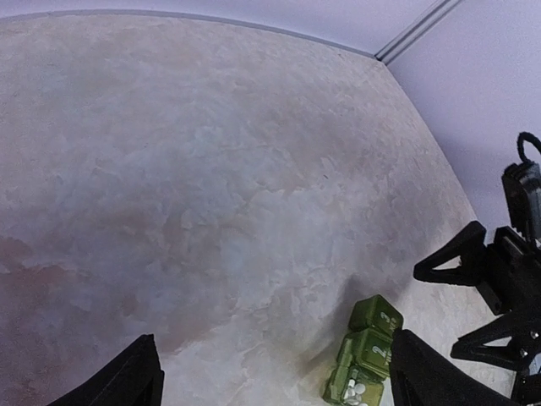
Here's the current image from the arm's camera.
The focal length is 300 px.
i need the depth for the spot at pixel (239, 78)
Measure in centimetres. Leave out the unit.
26.8
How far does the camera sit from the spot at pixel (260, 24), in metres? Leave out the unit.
0.372
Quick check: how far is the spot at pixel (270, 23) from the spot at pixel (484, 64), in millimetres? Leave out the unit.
473
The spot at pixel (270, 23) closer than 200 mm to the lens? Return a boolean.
False
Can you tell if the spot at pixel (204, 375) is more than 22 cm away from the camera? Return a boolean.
False
